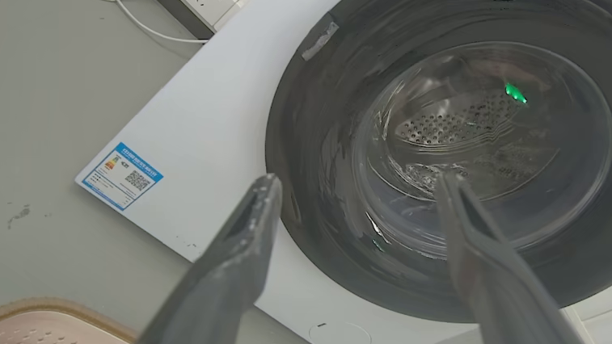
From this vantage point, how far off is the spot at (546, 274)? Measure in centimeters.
50.4 cm
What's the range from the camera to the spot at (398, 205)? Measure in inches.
21.7 in
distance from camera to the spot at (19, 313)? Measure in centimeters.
38.9 cm
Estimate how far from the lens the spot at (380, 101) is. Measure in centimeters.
44.4 cm
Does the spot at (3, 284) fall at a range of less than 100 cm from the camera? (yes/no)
yes
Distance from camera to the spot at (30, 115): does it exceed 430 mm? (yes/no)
yes
